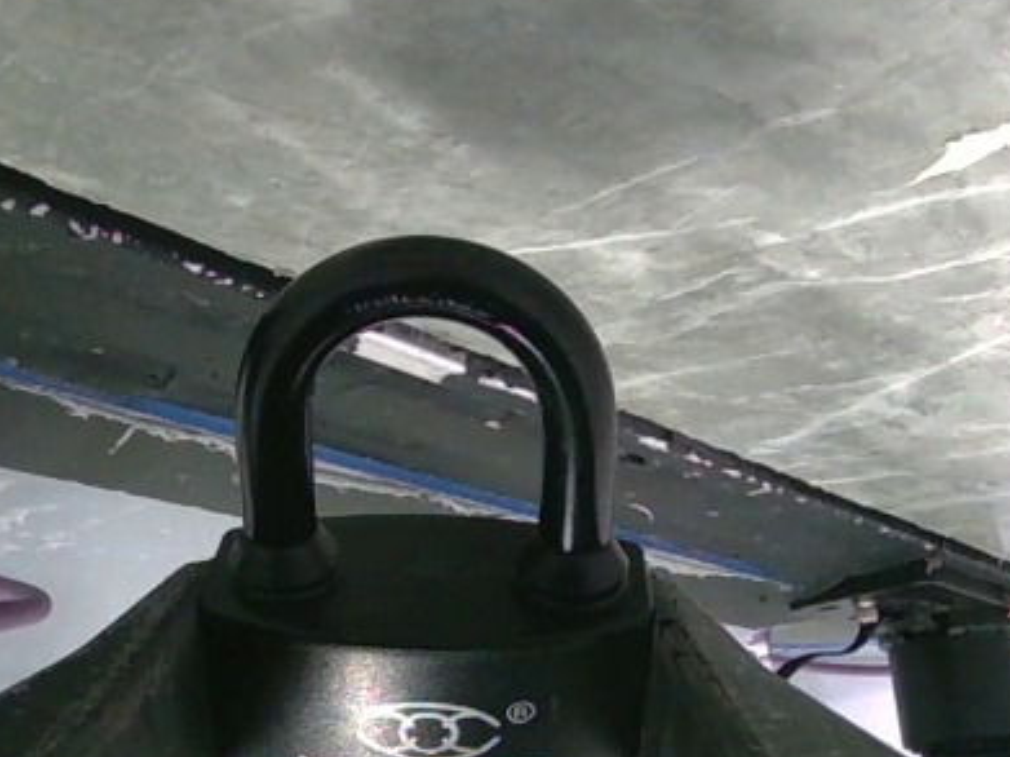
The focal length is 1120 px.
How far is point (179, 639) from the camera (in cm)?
11.6
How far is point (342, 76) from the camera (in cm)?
16.8
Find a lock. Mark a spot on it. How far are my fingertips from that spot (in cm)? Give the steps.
Where the fingertips would meet: at (442, 595), depth: about 14.9 cm
Lock: at (424, 644), depth: about 12.3 cm
Forward = object depth - fingertip depth = 12.3 - 14.9 = -2.6 cm
Right of the fingertips: about -0.1 cm
Down from the fingertips: about 0.2 cm
Total distance = sqrt(forward^2 + right^2 + down^2) = sqrt((-2.6)^2 + (-0.1)^2 + 0.2^2) = 2.6 cm
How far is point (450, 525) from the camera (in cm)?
14.1
